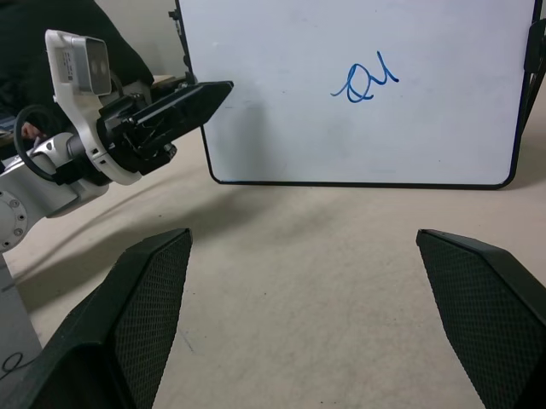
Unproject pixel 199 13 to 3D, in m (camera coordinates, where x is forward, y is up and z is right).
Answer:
(0.311, 0.178, -0.065)

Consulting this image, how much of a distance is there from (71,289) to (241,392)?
0.182m

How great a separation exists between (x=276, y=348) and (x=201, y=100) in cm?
19.8

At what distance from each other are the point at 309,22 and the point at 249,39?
0.058 m

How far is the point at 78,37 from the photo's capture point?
0.803 feet

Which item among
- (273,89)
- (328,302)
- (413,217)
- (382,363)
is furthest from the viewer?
(273,89)

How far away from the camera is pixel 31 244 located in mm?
348

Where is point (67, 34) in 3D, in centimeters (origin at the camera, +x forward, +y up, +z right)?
(24.3, 12.4, -14.6)

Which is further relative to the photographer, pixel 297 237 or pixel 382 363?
pixel 297 237

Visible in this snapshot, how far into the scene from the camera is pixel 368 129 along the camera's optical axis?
0.299 metres

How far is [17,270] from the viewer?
31.4 centimetres

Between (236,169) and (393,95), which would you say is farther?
(236,169)

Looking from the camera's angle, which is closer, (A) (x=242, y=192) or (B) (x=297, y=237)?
(B) (x=297, y=237)

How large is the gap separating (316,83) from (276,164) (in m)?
0.089

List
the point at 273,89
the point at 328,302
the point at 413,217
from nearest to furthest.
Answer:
1. the point at 328,302
2. the point at 413,217
3. the point at 273,89

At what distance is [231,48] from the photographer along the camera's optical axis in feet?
1.039

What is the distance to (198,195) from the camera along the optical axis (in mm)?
371

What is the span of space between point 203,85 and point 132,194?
19.2cm

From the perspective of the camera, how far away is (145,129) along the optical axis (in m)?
0.267

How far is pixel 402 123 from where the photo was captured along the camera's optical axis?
28.4cm

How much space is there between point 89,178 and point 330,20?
9.54 inches

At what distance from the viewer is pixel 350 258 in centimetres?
24.5

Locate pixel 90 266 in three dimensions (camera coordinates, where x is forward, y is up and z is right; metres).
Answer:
(0.299, -0.056, -0.159)
